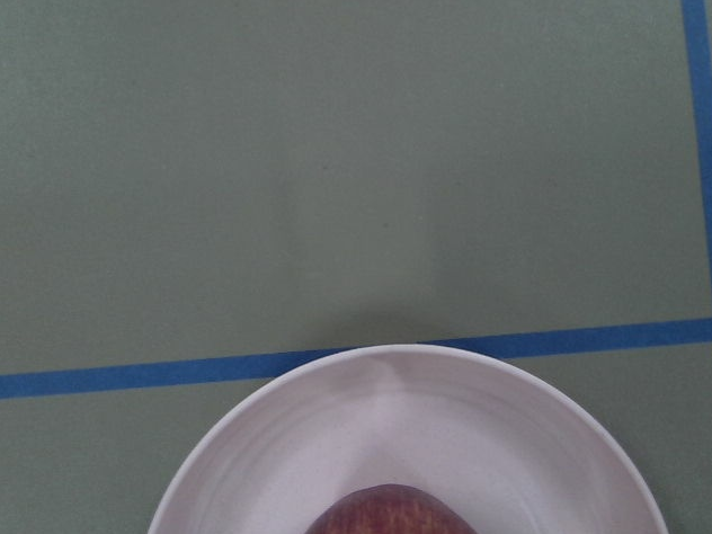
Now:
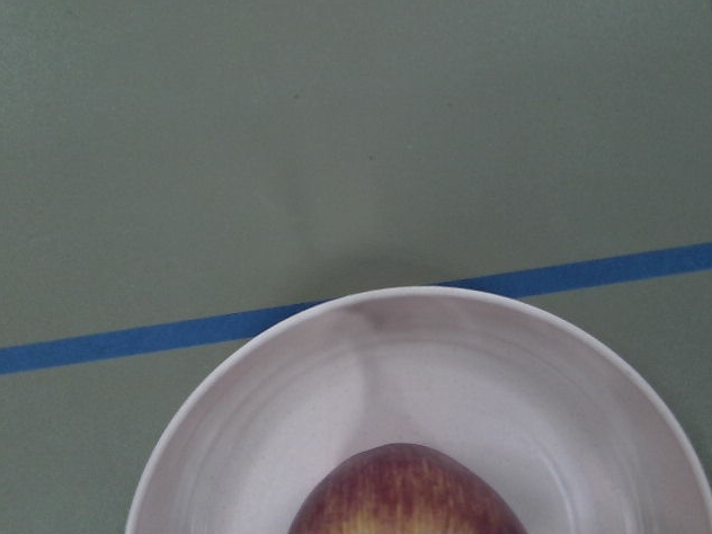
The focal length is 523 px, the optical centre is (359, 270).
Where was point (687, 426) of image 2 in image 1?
[658, 486]
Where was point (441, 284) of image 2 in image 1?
[440, 341]
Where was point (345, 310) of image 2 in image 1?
[354, 361]
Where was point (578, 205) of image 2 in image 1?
[567, 279]
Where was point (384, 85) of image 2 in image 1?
[401, 162]
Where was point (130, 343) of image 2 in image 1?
[158, 375]
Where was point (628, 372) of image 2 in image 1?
[602, 434]
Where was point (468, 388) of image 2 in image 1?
[459, 437]
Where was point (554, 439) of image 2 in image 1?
[535, 490]
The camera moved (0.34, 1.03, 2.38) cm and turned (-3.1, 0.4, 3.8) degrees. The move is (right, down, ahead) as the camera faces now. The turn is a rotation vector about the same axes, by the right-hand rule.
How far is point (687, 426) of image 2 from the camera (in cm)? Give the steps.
In image 1: (658, 486)
Lens distortion: small
Without the rotation = (658, 486) rotated by (3.1, -0.4, -3.8) degrees = (660, 433)
Shift in x = 660 − 687 = -27 px
Pixels from centre = 660 − 359 = 301 px
Depth = (focal length × move right − pixels from centre × move ahead) ÷ shift = (523 × 0.34 − 301 × 2.38) ÷ (-27) = (177.82 − 716.38) ÷ (-27) = -538.56 ÷ (-27) = 19.9 cm
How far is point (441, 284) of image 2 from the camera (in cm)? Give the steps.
In image 1: (440, 341)
Lens distortion: small
Without the rotation = (440, 341) rotated by (3.1, -0.4, -3.8) degrees = (439, 307)
Shift in y = 307 − 284 = 23 px
Pixels from centre = 307 − 270 = 37 px
Depth = (focal length × move down − pixels from centre × move ahead) ÷ shift = (523 × 1.03 − 37 × 2.38) ÷ 23 = (538.69 − 88.06) ÷ 23 = 450.63 ÷ 23 = 19.6 cm
